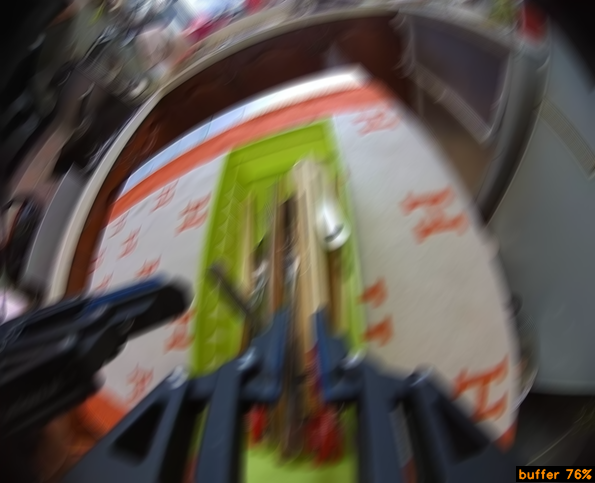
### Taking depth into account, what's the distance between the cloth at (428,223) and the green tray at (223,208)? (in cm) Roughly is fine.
18 cm.

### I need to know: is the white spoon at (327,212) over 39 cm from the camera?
Nope.

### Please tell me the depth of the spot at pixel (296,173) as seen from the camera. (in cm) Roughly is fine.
21 cm.

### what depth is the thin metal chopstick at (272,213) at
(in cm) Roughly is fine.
19 cm.

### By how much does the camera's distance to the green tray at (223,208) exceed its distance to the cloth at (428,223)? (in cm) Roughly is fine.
4 cm.

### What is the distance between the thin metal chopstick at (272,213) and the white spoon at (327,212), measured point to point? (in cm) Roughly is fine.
5 cm.

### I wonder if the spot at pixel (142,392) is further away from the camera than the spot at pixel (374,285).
Yep.

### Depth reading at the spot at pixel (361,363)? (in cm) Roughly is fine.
8 cm.

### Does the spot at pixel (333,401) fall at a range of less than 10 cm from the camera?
Yep.

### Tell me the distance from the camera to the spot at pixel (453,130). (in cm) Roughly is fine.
58 cm.

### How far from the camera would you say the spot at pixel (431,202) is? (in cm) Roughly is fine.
17 cm.

